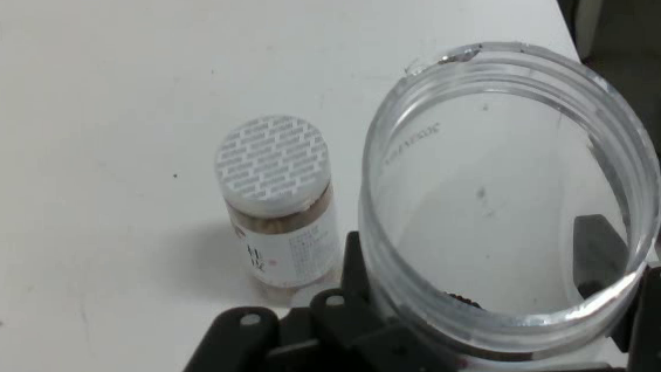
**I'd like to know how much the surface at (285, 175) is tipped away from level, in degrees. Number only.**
2

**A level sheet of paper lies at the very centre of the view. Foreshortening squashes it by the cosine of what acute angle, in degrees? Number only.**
39

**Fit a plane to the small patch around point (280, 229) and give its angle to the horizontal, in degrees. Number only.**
85

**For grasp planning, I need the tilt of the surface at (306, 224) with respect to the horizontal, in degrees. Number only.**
86

